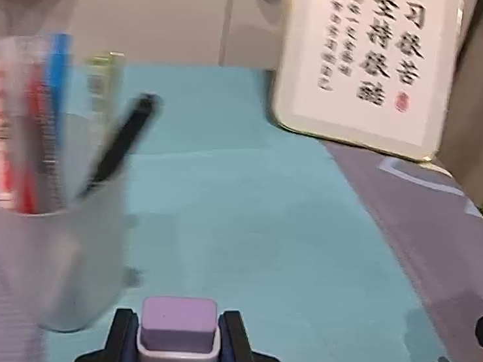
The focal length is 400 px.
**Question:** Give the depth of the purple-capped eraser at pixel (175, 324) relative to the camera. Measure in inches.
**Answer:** About 4.4 in

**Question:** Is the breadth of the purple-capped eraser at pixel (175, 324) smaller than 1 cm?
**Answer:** Nope

